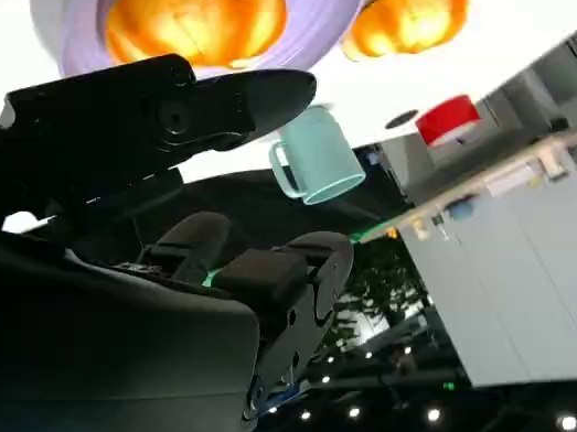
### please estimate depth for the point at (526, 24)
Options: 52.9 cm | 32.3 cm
52.9 cm

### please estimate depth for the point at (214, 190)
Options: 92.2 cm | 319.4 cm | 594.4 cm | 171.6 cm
92.2 cm

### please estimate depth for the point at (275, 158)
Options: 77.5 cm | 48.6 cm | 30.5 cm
48.6 cm

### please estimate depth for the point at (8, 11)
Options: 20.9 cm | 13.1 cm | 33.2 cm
20.9 cm

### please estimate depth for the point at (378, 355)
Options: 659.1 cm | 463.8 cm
463.8 cm

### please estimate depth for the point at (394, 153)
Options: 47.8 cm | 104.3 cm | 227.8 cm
227.8 cm

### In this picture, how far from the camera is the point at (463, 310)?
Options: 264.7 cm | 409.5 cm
264.7 cm

